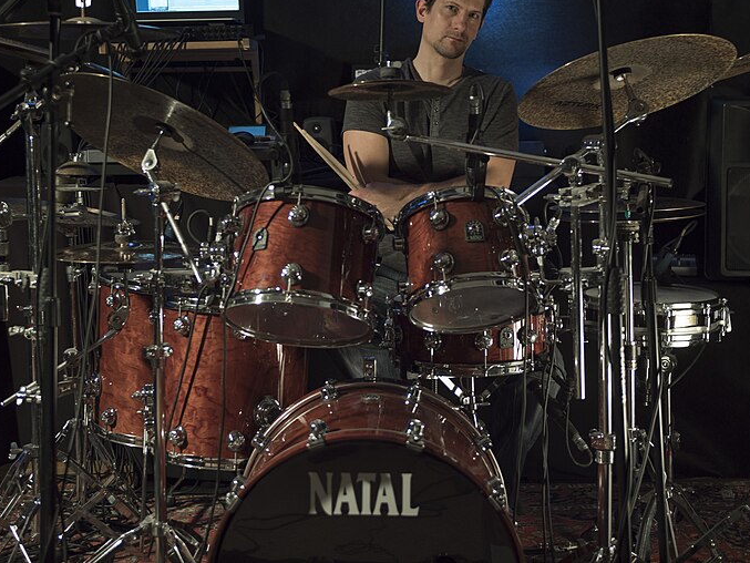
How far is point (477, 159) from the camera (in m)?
2.484
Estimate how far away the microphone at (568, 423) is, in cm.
323.4
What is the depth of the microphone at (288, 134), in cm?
239.5
